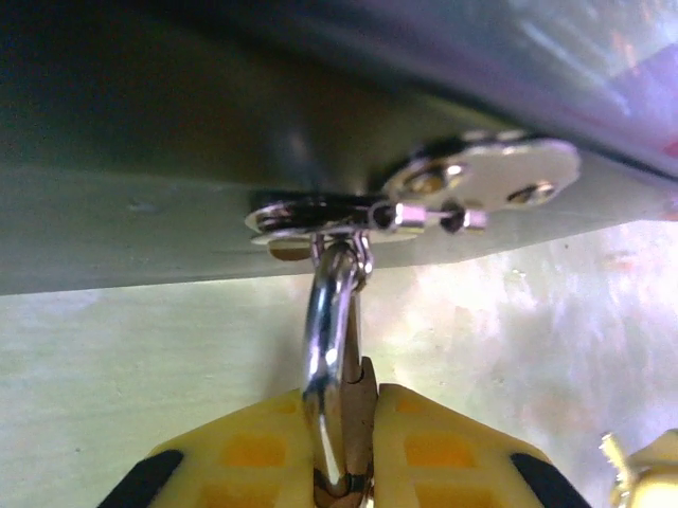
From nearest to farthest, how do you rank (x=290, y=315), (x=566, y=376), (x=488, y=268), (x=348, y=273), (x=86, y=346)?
1. (x=348, y=273)
2. (x=86, y=346)
3. (x=290, y=315)
4. (x=488, y=268)
5. (x=566, y=376)

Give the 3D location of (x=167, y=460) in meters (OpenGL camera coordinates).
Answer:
(-0.025, -0.031, -0.061)

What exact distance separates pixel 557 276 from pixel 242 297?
187 millimetres

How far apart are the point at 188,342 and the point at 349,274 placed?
5.1cm

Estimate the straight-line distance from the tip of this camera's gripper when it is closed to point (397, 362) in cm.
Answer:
4.3

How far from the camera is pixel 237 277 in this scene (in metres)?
0.101

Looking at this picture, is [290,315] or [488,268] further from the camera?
[488,268]

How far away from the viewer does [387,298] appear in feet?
0.450

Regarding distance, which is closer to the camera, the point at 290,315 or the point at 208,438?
the point at 208,438

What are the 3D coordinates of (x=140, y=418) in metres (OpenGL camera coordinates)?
(-0.041, -0.034, -0.084)

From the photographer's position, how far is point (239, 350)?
0.101 metres

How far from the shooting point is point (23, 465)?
7.2 centimetres

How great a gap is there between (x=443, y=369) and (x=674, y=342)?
0.312 m

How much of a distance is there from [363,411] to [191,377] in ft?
0.129

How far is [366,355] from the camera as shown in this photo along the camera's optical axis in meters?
0.126

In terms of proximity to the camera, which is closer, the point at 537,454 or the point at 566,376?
the point at 537,454

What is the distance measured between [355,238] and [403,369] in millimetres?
84

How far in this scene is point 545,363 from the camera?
0.195 metres

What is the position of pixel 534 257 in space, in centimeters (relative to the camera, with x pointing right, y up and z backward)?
(9.9, -0.2, -21.1)

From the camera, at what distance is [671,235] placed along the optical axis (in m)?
0.413

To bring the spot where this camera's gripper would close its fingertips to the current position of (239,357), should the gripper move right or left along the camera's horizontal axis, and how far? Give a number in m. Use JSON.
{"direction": "left", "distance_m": 0.025}

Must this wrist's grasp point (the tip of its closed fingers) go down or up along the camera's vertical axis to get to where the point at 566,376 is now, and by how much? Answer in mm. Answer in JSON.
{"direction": "down", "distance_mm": 32}

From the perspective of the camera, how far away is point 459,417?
0.076 meters

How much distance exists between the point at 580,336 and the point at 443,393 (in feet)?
0.413

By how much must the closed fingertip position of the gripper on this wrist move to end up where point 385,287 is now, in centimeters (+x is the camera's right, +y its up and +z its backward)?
(1.4, 1.9, -4.2)

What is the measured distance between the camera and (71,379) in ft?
0.257

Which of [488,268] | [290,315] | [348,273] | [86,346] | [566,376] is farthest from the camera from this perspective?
[566,376]
